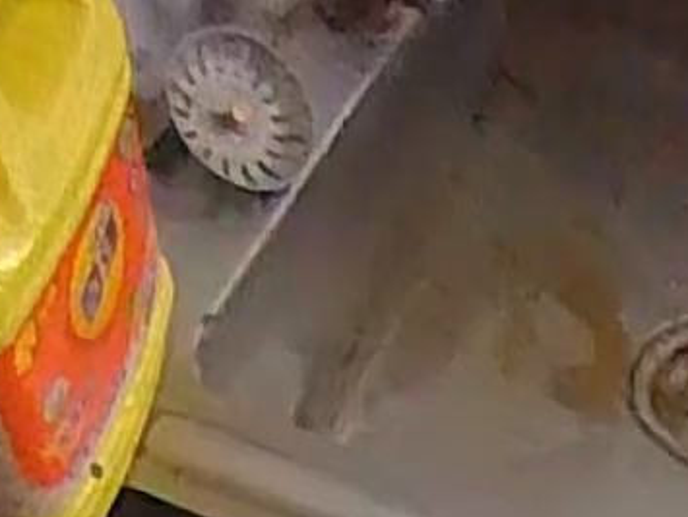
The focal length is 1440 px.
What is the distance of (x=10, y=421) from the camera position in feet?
1.514

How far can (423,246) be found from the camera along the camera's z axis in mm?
864

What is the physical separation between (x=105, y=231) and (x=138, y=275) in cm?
4.3

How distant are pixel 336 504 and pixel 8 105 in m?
0.215

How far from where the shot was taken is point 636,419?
0.850 metres

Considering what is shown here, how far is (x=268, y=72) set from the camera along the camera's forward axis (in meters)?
0.707

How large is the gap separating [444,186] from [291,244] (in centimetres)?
10.3

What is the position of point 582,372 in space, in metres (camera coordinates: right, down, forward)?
(0.143, 0.069, 0.864)

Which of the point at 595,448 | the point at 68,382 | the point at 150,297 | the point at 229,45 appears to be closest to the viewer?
the point at 68,382

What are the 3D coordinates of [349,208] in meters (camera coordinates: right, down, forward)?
(0.003, -0.029, 0.835)

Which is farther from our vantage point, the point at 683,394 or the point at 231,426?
the point at 683,394

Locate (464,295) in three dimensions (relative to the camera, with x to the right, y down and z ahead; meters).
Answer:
(0.074, 0.023, 0.889)

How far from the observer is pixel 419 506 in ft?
2.819

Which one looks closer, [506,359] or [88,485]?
[88,485]

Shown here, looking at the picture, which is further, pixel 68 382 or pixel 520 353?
pixel 520 353

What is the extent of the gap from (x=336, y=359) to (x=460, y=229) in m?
0.111

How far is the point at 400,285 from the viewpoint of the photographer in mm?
867

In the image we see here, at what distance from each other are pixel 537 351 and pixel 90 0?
17.63 inches

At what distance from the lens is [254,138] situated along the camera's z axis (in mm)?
687

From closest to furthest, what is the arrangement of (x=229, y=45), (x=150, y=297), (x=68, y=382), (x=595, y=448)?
(x=68, y=382), (x=150, y=297), (x=229, y=45), (x=595, y=448)

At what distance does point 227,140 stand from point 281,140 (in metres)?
0.030

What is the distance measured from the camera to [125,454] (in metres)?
0.546

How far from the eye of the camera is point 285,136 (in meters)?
0.696
